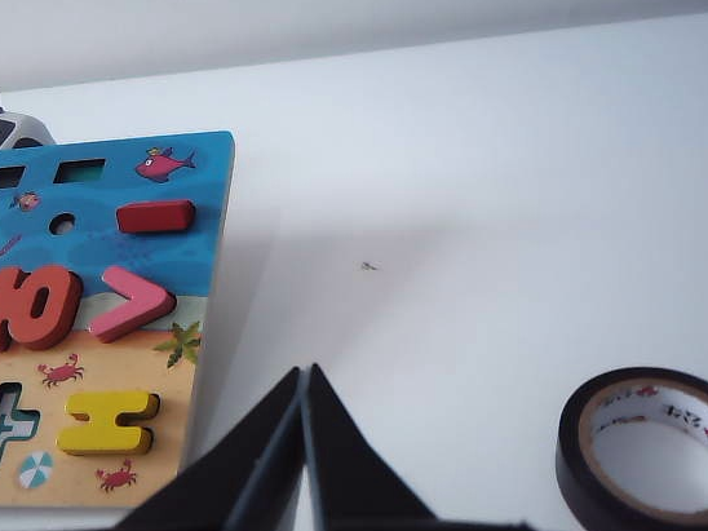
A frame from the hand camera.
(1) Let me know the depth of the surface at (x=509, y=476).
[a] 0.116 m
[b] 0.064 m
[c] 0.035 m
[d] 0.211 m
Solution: [d]
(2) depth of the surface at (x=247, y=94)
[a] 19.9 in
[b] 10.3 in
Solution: [a]
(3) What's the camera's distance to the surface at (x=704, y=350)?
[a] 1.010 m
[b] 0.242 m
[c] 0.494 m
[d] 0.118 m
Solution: [b]
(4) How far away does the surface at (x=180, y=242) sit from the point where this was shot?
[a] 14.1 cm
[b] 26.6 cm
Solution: [b]
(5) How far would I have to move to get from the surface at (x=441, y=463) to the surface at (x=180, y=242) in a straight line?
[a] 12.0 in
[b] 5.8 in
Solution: [b]
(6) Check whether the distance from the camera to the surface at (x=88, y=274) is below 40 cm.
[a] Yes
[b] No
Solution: [a]
